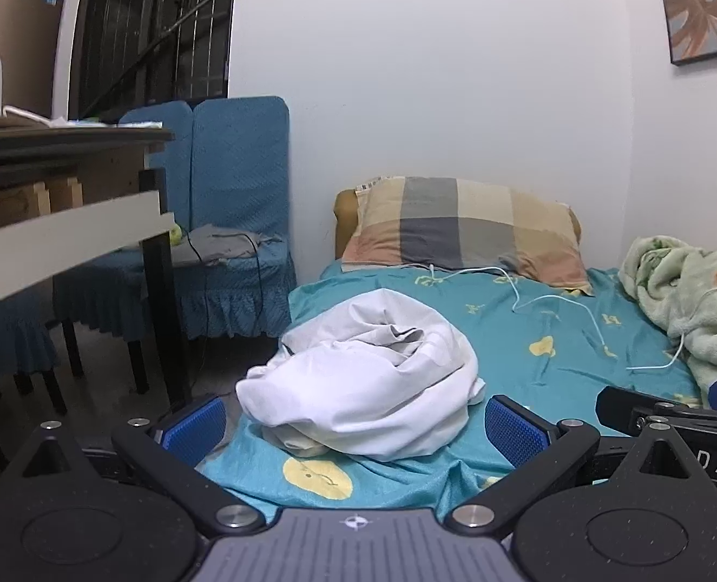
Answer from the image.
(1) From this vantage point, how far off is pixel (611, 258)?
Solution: 139.4 centimetres.
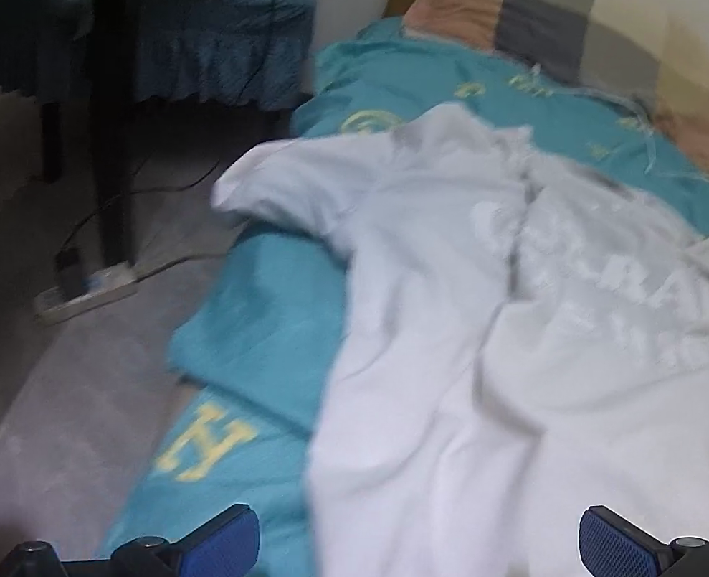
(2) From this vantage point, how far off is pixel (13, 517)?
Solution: 53.5 centimetres.
